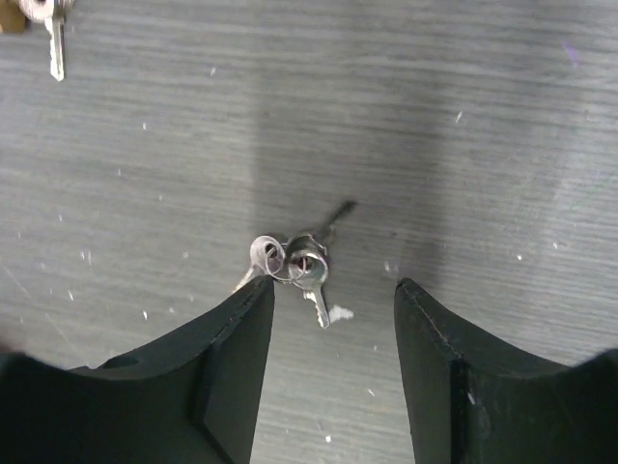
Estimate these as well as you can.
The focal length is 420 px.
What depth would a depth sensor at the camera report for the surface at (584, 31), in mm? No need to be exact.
The distance between the lens and the surface at (584, 31) is 110 mm.
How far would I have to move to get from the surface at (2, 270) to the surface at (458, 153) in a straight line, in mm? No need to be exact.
The vector from the surface at (2, 270) to the surface at (458, 153) has a length of 194 mm.
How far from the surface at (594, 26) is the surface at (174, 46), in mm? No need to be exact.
From the surface at (174, 46) to the surface at (594, 26) it is 126 mm.
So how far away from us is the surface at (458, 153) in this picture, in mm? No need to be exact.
The surface at (458, 153) sits 129 mm from the camera.
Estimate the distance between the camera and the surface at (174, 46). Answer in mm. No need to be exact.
The surface at (174, 46) has a depth from the camera of 139 mm.
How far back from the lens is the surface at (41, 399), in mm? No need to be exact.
The scene depth at the surface at (41, 399) is 40 mm.
